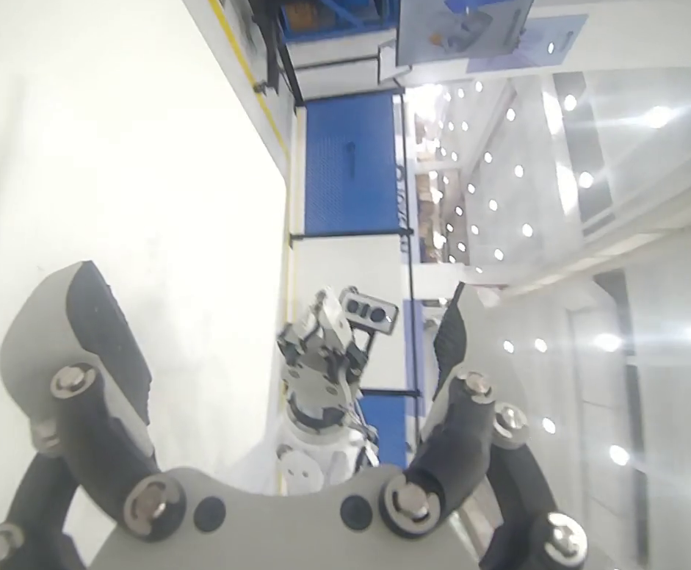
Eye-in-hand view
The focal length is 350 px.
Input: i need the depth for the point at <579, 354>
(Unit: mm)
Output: 5048 millimeters
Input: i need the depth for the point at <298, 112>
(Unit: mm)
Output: 3569 millimeters
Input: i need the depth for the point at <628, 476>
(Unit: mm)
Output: 4290 millimeters
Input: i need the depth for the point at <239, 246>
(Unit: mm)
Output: 570 millimeters
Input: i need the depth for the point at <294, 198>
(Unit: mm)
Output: 3399 millimeters
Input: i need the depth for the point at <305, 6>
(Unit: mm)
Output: 2618 millimeters
